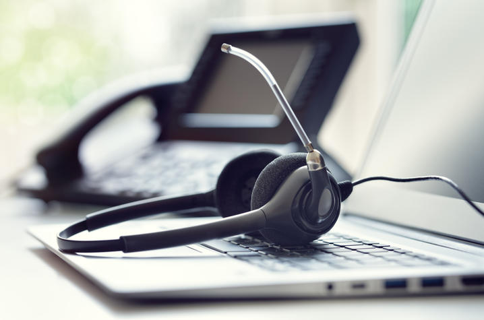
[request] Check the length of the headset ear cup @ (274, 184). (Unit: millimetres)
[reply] 47
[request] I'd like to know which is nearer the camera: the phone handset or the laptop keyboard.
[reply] laptop keyboard
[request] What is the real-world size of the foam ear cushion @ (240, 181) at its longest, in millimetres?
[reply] 49
